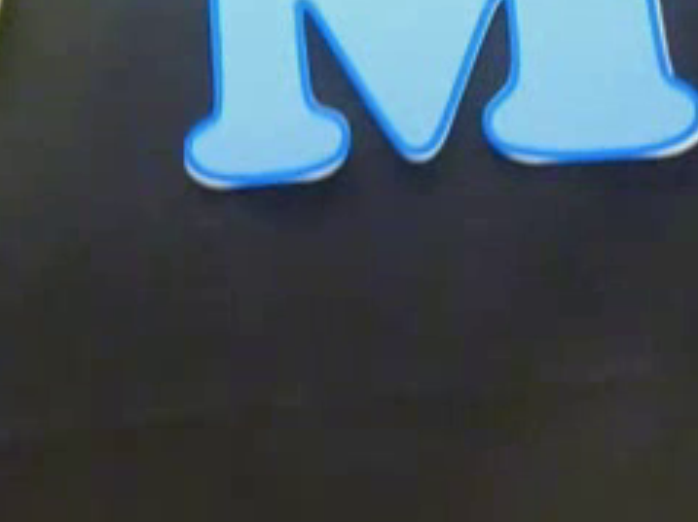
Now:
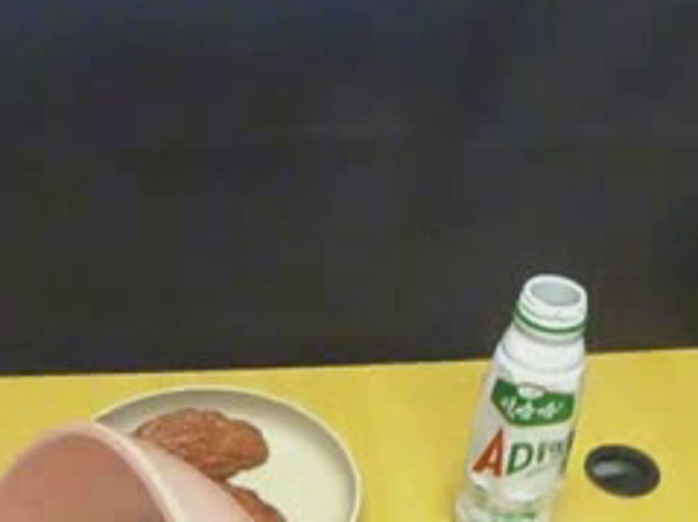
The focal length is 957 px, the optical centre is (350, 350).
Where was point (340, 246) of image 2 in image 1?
[600, 479]
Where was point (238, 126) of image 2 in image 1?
[494, 364]
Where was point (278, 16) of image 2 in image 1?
[522, 252]
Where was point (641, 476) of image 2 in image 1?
out of view
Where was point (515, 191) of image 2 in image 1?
out of view
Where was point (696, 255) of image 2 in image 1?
out of view
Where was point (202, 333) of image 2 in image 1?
out of view
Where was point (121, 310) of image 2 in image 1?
out of view
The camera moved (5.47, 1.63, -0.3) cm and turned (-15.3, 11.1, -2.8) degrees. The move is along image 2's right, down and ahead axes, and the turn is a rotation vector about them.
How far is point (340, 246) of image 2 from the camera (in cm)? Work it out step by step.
In image 1: (600, 479)
Lens distortion: too large to triangulate
Depth ≈ 71.0 cm
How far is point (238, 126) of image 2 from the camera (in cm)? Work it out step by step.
In image 1: (494, 364)
Lens distortion: too large to triangulate
Depth ≈ 64.6 cm
